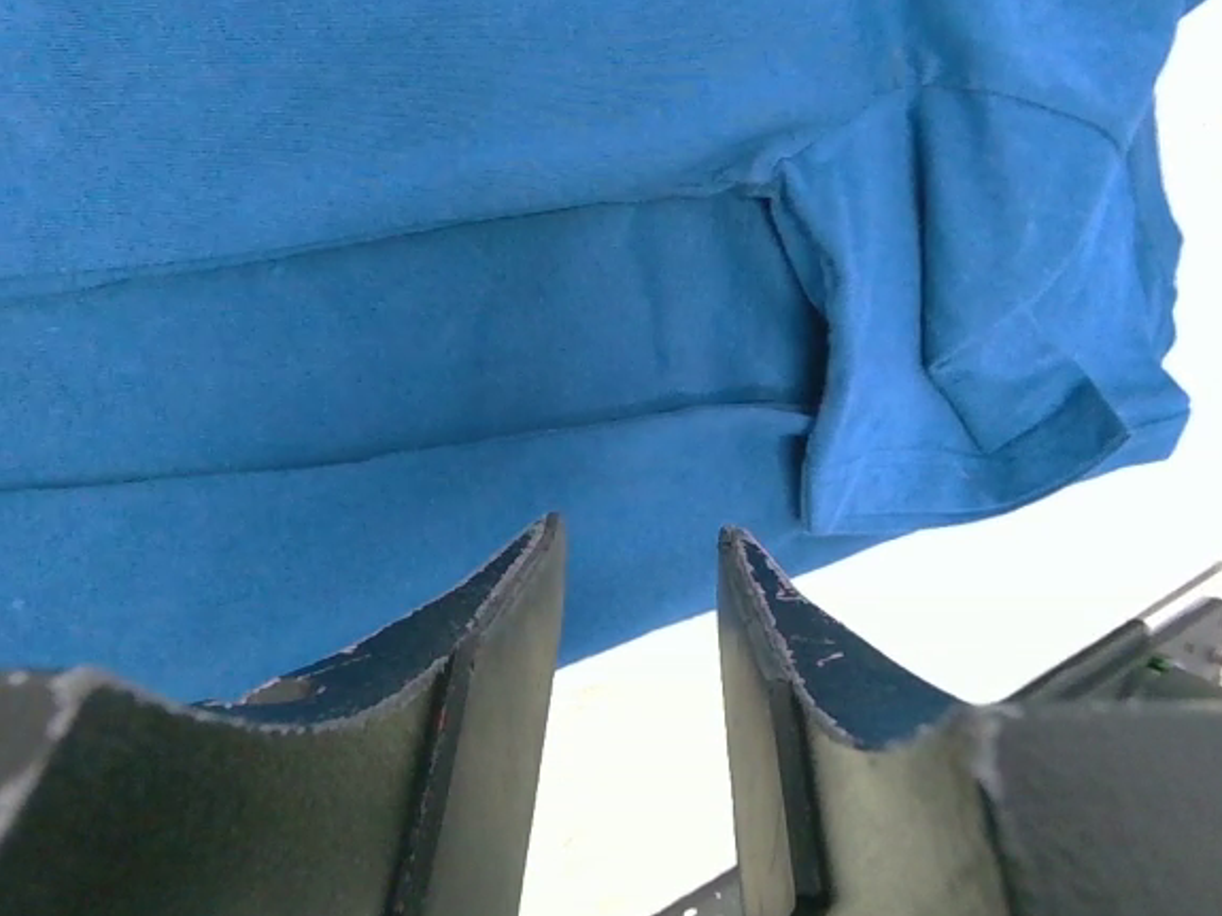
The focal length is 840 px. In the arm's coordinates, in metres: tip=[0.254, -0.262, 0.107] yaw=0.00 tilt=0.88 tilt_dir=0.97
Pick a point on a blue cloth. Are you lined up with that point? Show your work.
Blue cloth: pixel (417, 241)
Spot straight below the gripper: (469, 458)
Offset right in the picture ≈ -0.010 m
Offset up in the picture ≈ 0.055 m
Picture right, in the arm's axes = (cos(yaw), sin(yaw)) = (cos(0.00), sin(0.00)) = (1.000, 0.000)
Picture up, in the arm's axes = (-sin(yaw), cos(yaw)) = (0.000, 1.000)
Move = offset right * picture right + offset up * picture up = -0.010 * (1.000, 0.000) + 0.055 * (0.000, 1.000) = (-0.010, 0.055) m
Target = tip + move = (0.254, -0.262) + (-0.010, 0.055) = (0.244, -0.207) m
Distance to move = sqrt((-0.010)^2 + 0.055^2) = 0.056 m
Lined up (within 0.02 m)? 0.056 >= 0.02, so no
